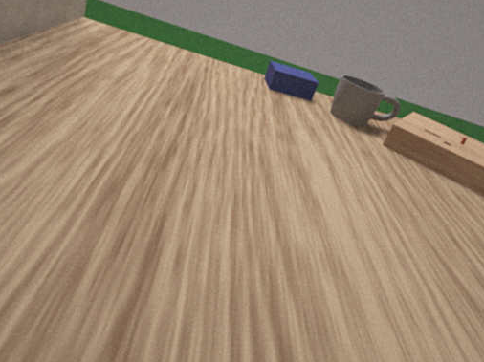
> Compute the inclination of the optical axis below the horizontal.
28 degrees
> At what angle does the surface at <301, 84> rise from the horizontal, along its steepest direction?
89 degrees
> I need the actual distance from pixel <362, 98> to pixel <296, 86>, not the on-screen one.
11.1 centimeters
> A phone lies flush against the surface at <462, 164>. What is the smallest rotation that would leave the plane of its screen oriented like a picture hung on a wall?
0 degrees
